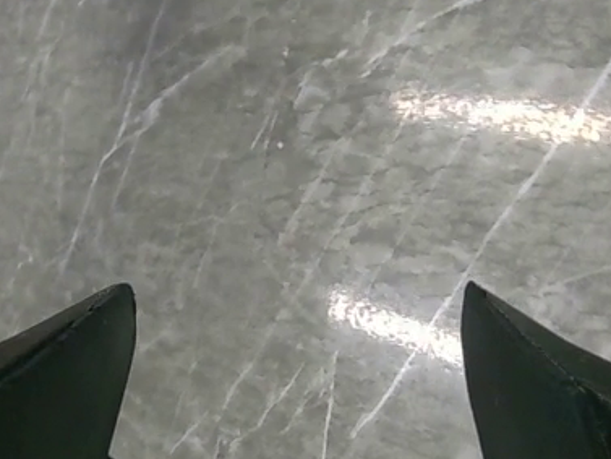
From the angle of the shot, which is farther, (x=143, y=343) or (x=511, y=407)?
(x=143, y=343)

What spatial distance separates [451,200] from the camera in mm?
321

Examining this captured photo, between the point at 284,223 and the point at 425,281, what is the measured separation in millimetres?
98

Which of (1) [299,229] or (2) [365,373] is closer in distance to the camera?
(2) [365,373]

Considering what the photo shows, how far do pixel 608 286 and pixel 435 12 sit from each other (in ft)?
0.527

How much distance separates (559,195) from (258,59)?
0.204 m

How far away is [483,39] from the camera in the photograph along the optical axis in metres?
0.311

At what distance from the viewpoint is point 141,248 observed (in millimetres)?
463

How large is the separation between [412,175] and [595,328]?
0.380ft

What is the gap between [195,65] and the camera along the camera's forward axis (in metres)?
0.432

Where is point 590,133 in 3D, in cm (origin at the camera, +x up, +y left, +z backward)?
(4.3, -12.8, -28.1)

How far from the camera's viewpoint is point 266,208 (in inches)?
15.49

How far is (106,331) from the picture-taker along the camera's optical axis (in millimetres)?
130

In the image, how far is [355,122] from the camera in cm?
35.5

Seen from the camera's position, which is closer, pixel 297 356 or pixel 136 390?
pixel 297 356

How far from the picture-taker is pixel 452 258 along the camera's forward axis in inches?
12.61

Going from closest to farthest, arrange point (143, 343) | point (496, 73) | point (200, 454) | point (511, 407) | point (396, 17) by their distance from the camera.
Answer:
1. point (511, 407)
2. point (496, 73)
3. point (396, 17)
4. point (200, 454)
5. point (143, 343)

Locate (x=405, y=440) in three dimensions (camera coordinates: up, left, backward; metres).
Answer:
(-0.111, -0.053, -0.335)

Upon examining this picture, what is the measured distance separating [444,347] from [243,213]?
154mm

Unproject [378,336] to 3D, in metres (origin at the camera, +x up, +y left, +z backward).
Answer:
(-0.058, -0.040, -0.346)

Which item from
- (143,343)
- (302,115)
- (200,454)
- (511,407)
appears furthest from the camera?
(143,343)

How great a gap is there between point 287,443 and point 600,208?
22.2 centimetres

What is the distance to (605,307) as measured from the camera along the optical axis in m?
0.277
